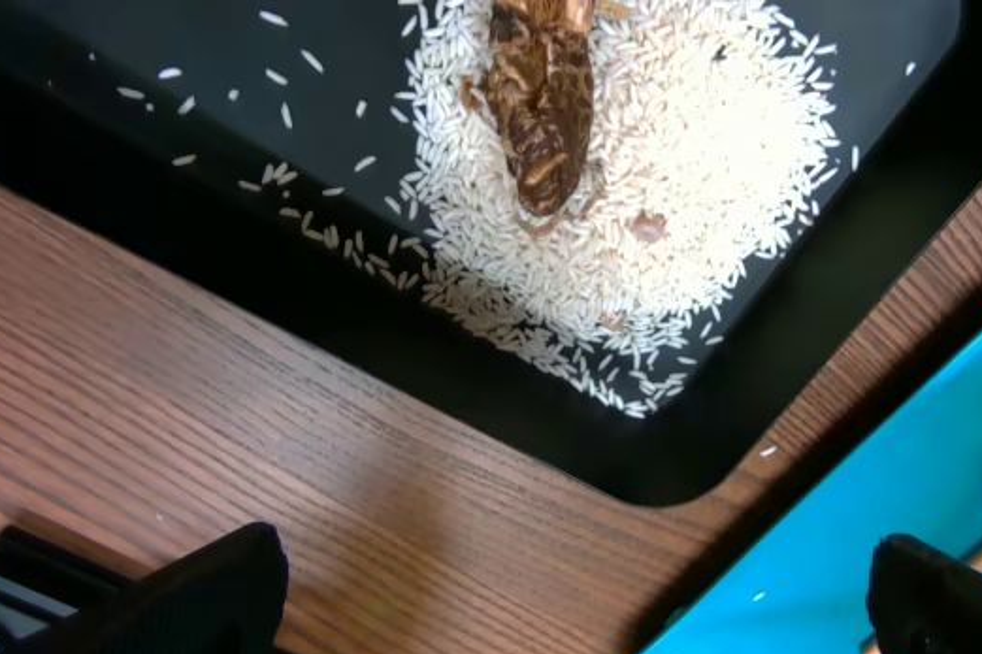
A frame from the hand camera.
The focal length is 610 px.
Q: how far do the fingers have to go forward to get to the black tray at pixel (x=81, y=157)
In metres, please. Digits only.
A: 0.100
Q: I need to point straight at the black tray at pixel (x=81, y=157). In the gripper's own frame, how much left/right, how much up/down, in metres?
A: 0.135 to the left, 0.044 up
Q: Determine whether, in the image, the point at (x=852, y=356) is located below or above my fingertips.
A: above
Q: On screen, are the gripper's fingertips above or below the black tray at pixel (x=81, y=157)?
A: below
